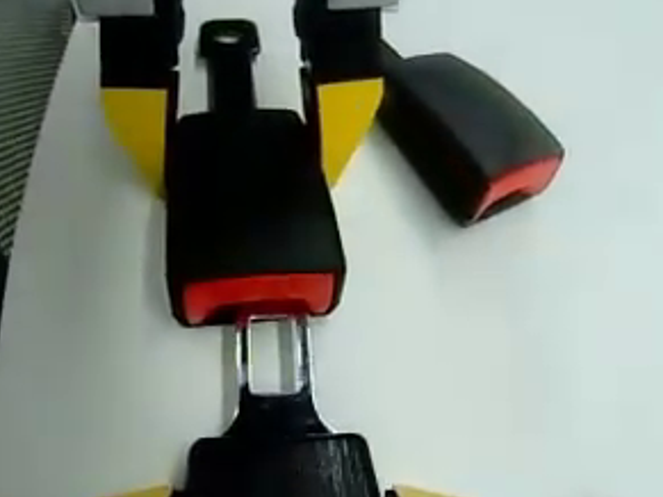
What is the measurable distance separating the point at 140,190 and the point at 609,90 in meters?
0.299

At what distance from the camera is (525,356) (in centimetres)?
16.8

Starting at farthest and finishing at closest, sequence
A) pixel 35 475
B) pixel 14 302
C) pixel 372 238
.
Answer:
pixel 372 238 → pixel 14 302 → pixel 35 475

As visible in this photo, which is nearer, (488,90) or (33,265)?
(33,265)

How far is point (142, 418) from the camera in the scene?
132 millimetres

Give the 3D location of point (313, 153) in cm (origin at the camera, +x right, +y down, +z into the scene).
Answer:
(-0.6, -3.2, 16.0)

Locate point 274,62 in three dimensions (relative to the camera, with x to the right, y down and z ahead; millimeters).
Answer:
(-26, -93, 227)

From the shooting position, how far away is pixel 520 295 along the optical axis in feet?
0.595

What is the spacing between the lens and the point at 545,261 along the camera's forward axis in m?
0.193

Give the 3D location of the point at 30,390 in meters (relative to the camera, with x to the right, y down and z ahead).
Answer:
(-0.095, 0.045, 0.128)

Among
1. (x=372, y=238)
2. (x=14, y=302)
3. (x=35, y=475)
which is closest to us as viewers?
(x=35, y=475)

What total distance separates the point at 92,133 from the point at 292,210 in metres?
0.105

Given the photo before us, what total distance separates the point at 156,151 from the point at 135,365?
0.069 metres

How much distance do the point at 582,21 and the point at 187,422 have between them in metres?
0.388

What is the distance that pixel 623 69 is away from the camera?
29.7 cm

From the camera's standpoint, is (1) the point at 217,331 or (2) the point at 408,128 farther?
(2) the point at 408,128

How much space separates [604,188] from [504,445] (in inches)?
6.08

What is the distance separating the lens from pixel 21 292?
14.3 centimetres

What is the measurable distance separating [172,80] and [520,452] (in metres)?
0.165

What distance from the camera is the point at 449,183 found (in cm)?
18.2

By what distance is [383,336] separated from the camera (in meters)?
0.161

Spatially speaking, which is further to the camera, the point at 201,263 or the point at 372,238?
the point at 372,238

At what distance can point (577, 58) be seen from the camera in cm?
28.9
